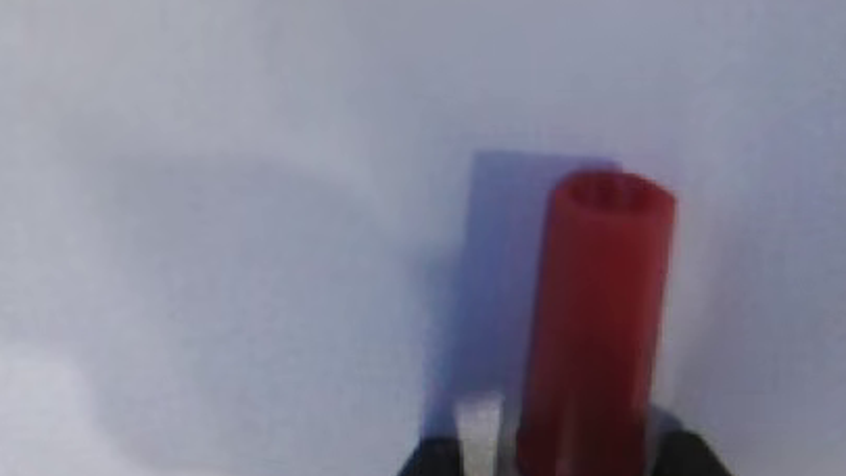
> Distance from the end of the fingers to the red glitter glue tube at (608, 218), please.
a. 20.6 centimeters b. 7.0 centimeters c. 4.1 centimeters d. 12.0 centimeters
c.
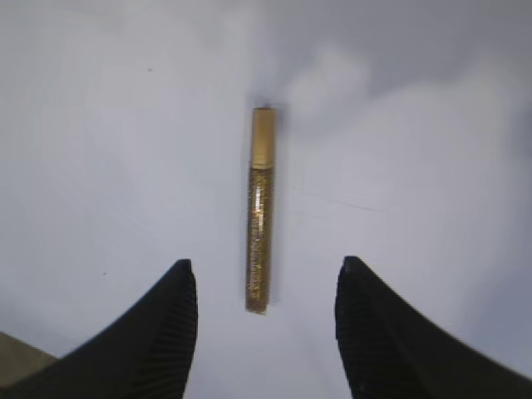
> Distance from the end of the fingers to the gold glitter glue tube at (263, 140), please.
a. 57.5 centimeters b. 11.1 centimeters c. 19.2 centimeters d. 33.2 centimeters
b.
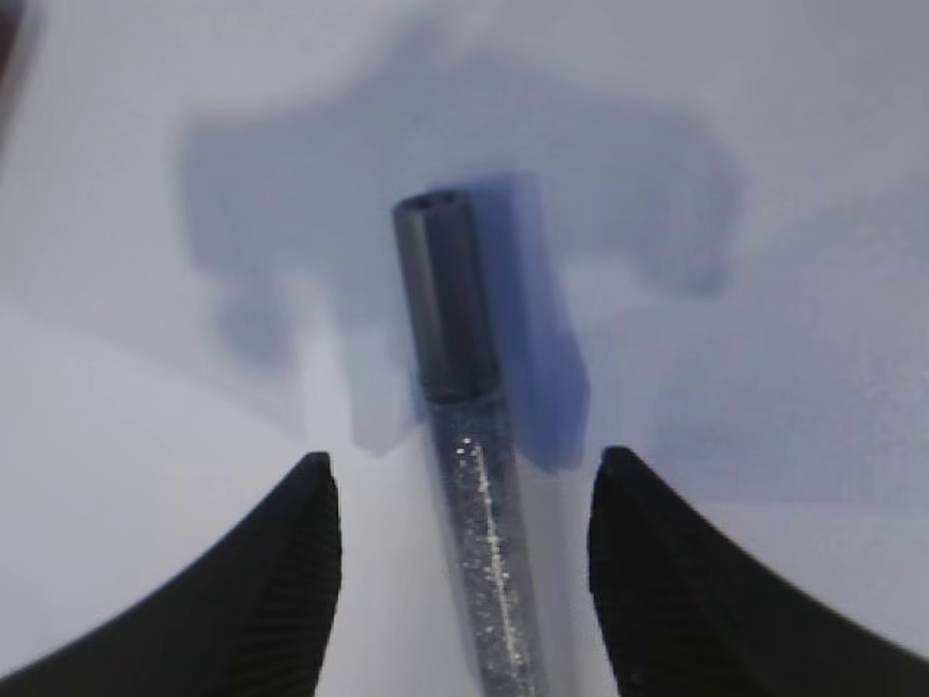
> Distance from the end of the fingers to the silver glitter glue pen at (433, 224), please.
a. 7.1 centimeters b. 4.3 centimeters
b.
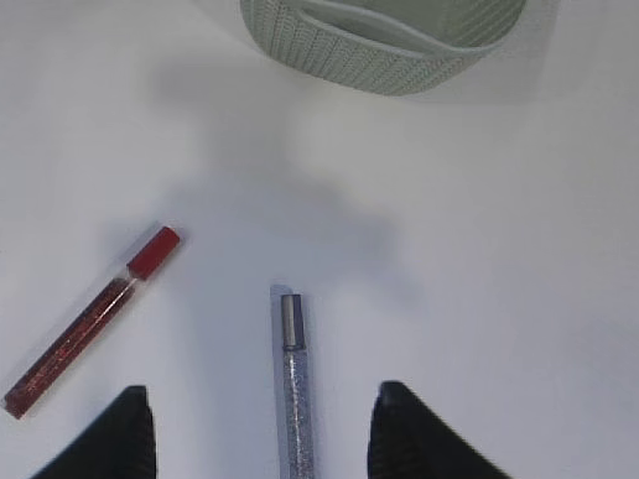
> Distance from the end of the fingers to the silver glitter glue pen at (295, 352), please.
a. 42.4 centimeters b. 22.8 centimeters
b.
